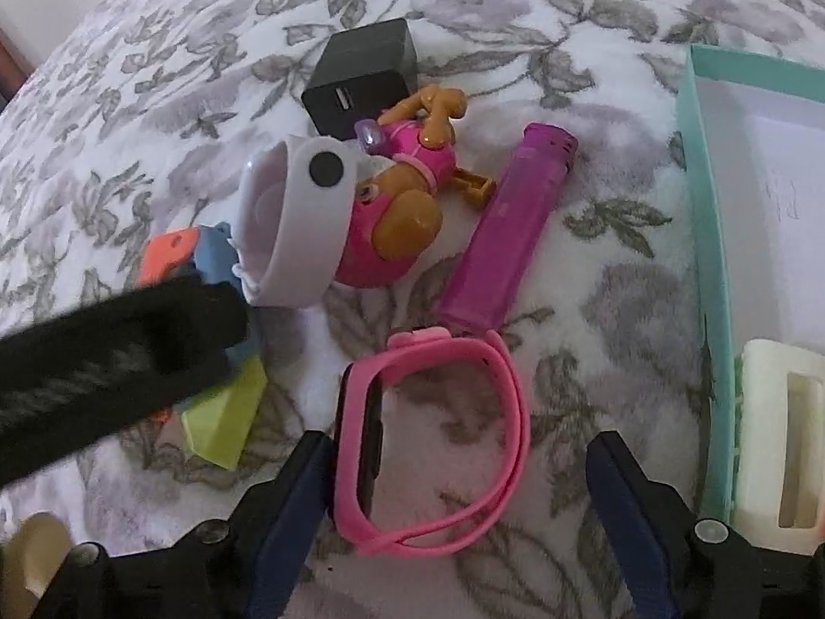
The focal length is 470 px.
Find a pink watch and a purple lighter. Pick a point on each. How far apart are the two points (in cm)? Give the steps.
Pink watch: at (426, 348), depth ~ 12.4 cm
Purple lighter: at (481, 289), depth ~ 14.0 cm
Offset across the image ~ 2.2 cm
Depth offset = 14.0 - 12.4 = 1.6 cm
Total distance = sqrt(offset across the image**2 + depth offset**2) = sqrt(2.2**2 + 1.6**2) = 2.7 cm
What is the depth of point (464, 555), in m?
0.118
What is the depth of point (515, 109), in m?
0.179
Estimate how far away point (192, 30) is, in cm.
28.7
